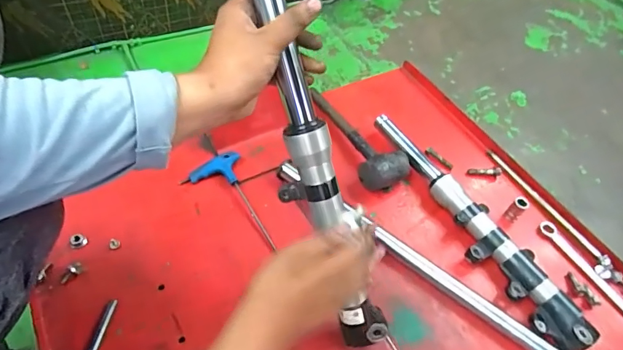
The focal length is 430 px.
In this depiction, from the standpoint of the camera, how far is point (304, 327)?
0.391 meters

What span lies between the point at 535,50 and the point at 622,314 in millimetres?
909

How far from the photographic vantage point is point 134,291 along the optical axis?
1.830ft

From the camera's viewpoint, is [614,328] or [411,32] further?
[411,32]

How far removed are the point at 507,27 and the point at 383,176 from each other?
949 millimetres

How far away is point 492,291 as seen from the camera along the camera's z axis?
24.64 inches

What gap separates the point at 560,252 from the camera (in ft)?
2.184

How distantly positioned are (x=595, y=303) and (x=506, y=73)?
75.2cm

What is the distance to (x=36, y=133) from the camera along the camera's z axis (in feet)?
0.957

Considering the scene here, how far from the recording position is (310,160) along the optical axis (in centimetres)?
43.2

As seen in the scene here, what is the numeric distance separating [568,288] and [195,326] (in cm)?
52.6

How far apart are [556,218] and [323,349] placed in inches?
16.69

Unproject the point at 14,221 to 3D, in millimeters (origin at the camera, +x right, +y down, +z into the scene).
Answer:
(-231, 36, 337)

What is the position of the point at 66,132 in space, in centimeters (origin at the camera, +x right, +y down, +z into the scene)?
(-17.1, -3.0, 30.0)

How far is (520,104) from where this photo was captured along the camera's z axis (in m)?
1.114

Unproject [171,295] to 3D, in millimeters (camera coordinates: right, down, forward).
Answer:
(-181, 154, 564)

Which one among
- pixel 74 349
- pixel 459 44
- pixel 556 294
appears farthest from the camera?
pixel 459 44

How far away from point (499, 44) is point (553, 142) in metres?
0.391

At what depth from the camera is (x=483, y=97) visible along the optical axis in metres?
1.112

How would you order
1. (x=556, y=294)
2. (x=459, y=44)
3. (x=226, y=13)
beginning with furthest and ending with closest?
(x=459, y=44), (x=556, y=294), (x=226, y=13)

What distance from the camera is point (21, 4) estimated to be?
895 mm

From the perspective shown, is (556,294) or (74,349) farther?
(556,294)

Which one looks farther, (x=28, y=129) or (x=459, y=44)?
(x=459, y=44)
